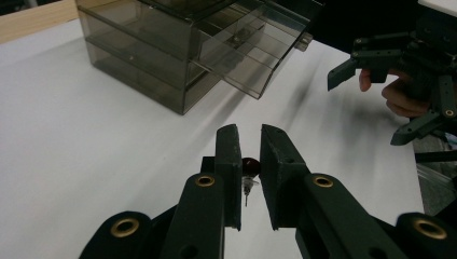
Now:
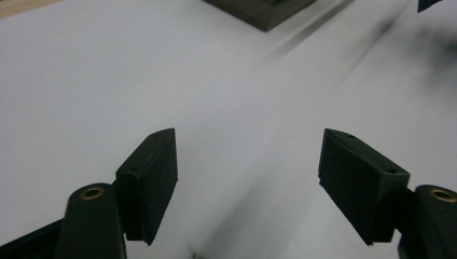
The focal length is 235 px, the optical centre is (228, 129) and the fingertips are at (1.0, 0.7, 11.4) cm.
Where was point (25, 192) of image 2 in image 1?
out of view
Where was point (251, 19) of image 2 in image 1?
[164, 100]
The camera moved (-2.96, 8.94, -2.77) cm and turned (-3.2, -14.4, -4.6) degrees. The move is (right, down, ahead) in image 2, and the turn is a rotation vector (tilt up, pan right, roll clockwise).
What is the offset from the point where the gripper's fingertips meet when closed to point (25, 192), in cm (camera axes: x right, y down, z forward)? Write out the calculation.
In image 1: out of view, so can't triangulate
Depth ≈ 15.7 cm
Right of the camera ≈ -13.8 cm
Down from the camera ≈ 4.3 cm
From the fingertips = (right, down, depth) - fingertips = (-13.8, 4.3, 15.7) - (1.0, 0.7, 11.4) = (-14.8, 3.6, 4.3) cm
If I closed now, would that point be between the fingertips? no
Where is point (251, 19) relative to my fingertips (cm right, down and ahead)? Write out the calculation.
In image 1: (164, 100)
Lens distortion: small
Without the rotation = (164, 100) rotated by (3.2, 14.4, 4.6) degrees = (227, 85)
Disparity in y = 85 - 19 = 66 px
Pixels from centre = 85 - 129 = -44 px
Depth = (focal length · move down - pixels from centre · move ahead) / disparity = (235 · 8.94 - (-44) · (-2.77)) / 66 = (2100.9 - 121.88) / 66 = 1979.02 / 66 = 30.0 cm
Right of the camera = (x - centre x) · depth / focal length = (251 - 228) · 30.0 / 235 = 2.9 cm
Down from the camera = (y - centre y) · depth / focal length = (19 - 129) · 30.0 / 235 = -14.0 cm
From the fingertips = (right, down, depth) - fingertips = (2.9, -14.0, 30.0) - (1.0, 0.7, 11.4) = (1.9, -14.7, 18.6) cm
If I closed now, would that point be between the fingertips? no
